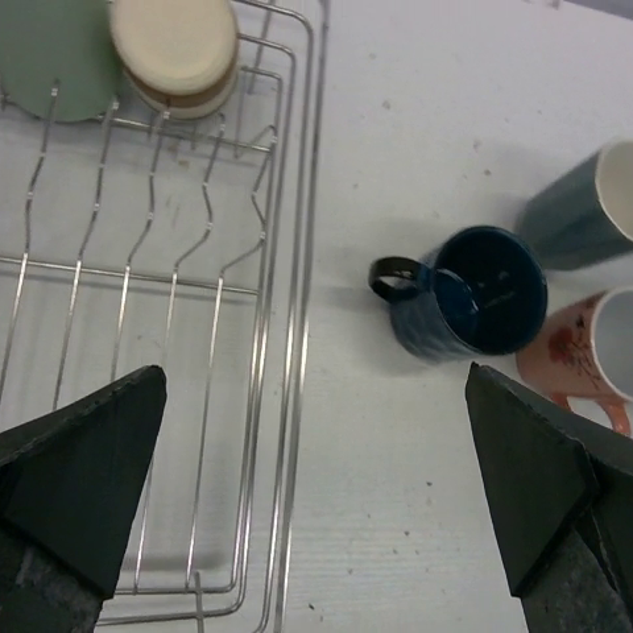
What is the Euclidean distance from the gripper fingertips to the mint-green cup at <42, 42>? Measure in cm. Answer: 26.4 centimeters
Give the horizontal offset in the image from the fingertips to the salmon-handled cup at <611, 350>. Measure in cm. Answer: 21.7 centimeters to the right
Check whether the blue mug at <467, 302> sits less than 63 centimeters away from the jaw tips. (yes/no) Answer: yes
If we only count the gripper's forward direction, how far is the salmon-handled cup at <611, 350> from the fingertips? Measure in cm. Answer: 16.1 centimeters
